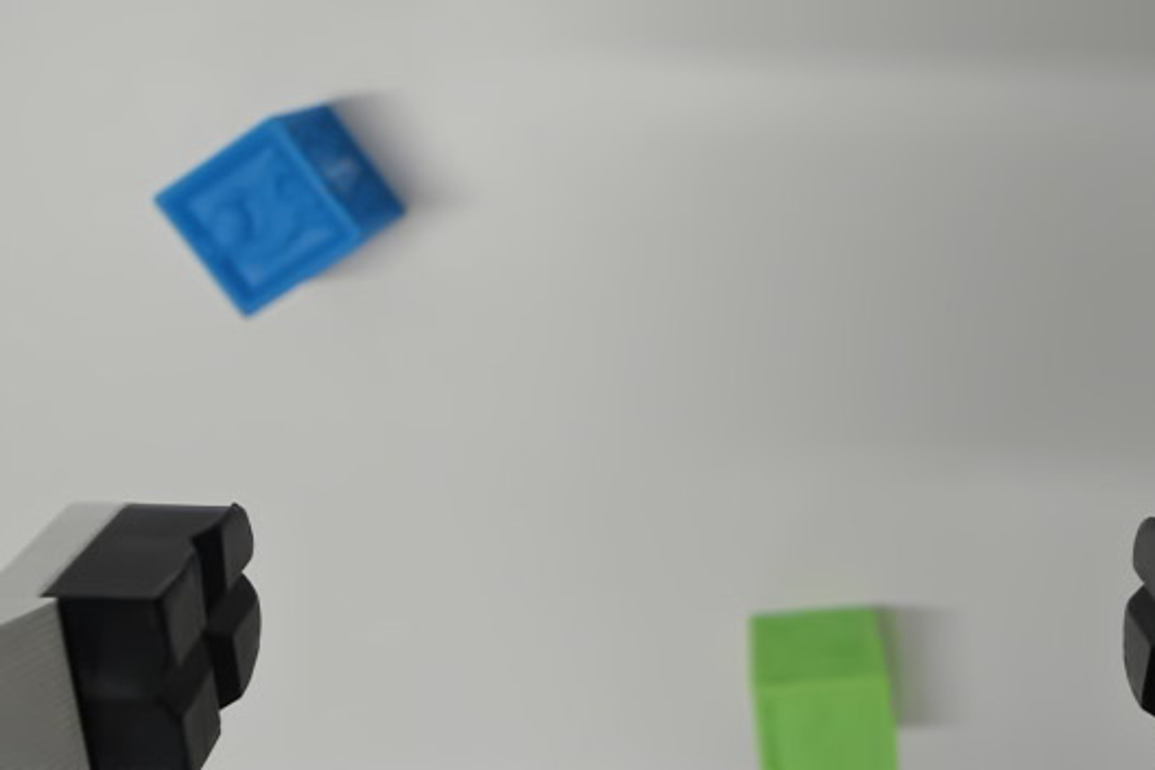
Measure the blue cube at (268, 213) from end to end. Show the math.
Real span ≈ 7.1 cm
Endpoints: (202, 259), (360, 151)
Span in the image = √((360 - 202)² + (259 - 151)²) = 191 px
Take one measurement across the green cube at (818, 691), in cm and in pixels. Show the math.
Real span ≈ 5.3 cm
Endpoints: (753, 696), (888, 687)
Span in the image = √((888 - 753)² + (696 - 687)²) = 135 px
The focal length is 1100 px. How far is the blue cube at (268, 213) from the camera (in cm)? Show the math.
Distance from the camera = focal length · real span / span in the image = 1100 · 7.1 / 191 = 40.9 cm
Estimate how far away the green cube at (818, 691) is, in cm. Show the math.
Distance from the camera = focal length · real span / span in the image = 1100 · 5.3 / 135 = 43.2 cm
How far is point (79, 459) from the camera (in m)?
0.47
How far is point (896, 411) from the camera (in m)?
0.46
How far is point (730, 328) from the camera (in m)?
0.45
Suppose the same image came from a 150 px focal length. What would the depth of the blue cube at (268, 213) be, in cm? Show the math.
Distance from the camera = focal length · real span / span in the image = 150 · 7.1 / 191 = 5.6 cm
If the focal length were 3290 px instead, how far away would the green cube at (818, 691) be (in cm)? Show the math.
Distance from the camera = focal length · real span / span in the image = 3290 · 5.3 / 135 = 129.2 cm
